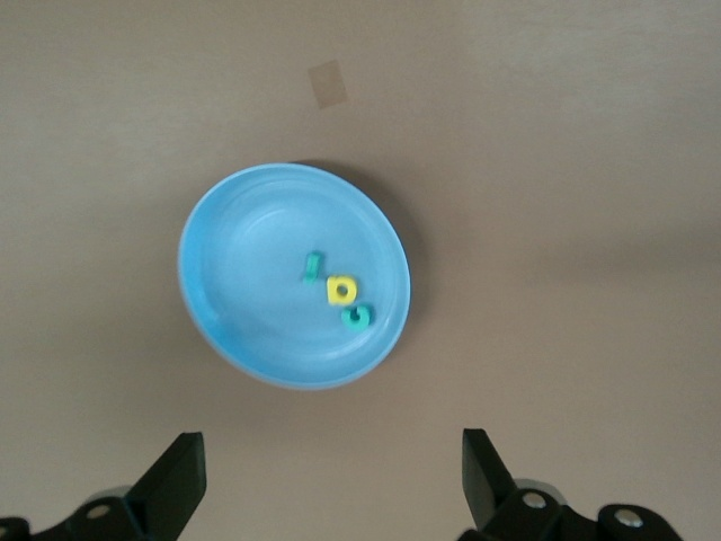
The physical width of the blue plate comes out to 19.5 centimetres.
